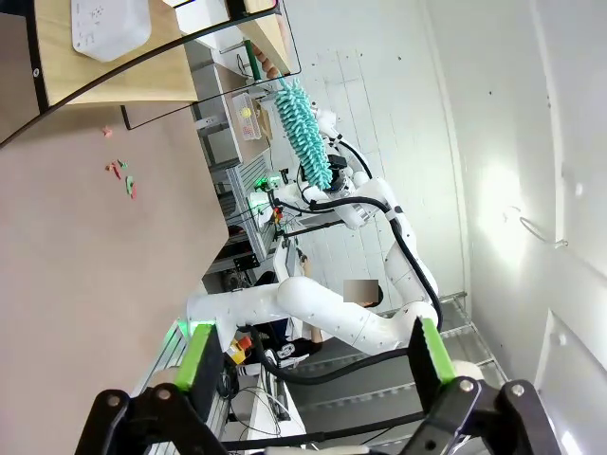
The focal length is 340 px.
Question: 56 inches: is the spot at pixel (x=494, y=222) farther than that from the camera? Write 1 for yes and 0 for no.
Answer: 1

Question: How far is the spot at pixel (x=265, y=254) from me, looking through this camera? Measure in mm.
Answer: I'd say 2172 millimeters.

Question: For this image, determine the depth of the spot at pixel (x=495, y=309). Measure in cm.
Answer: Approximately 312 centimeters.

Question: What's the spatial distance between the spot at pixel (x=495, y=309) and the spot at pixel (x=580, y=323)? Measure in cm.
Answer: approx 146 centimeters

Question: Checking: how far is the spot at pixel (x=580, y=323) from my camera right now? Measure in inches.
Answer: It's roughly 66 inches from the lens.

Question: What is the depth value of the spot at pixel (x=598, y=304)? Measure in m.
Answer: 1.48 meters.

